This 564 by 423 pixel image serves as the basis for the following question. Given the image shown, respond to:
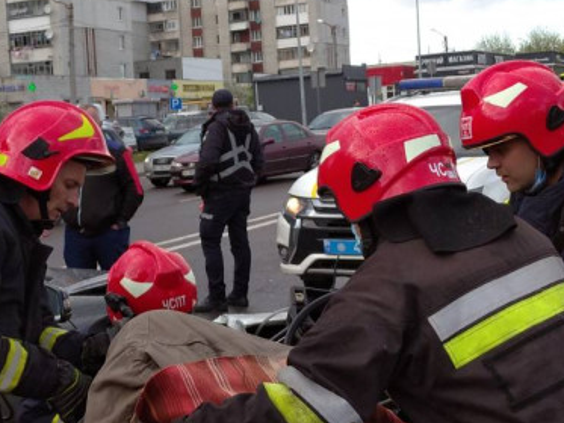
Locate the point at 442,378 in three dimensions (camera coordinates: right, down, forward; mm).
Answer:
(332, 349, 2337)

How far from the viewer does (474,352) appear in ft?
7.57

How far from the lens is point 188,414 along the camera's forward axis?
260 centimetres

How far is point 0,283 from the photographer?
2.95m

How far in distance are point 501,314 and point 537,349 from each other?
0.34 feet

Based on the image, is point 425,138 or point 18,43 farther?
point 18,43

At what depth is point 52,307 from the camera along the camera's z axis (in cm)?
443

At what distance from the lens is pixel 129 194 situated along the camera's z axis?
294 inches

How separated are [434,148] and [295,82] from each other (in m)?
47.8

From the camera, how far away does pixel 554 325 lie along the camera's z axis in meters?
2.36

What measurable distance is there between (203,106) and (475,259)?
68212 millimetres

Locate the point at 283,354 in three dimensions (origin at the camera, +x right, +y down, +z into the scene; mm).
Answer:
(2, 399, 3082)

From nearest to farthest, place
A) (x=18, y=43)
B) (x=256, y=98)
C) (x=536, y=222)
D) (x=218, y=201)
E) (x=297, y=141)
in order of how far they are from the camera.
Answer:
(x=536, y=222)
(x=218, y=201)
(x=297, y=141)
(x=256, y=98)
(x=18, y=43)

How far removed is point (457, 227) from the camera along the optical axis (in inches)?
93.8

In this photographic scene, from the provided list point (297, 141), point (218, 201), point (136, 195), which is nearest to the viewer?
point (136, 195)

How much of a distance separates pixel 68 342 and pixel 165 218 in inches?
581

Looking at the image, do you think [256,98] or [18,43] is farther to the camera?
[18,43]

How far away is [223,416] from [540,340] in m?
0.69

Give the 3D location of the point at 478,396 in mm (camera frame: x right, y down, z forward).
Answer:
(405, 384, 2328)

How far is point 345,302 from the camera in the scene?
2344 mm

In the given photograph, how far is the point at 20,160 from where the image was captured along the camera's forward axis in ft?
9.94

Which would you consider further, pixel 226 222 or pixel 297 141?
pixel 297 141

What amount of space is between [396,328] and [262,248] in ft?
35.9
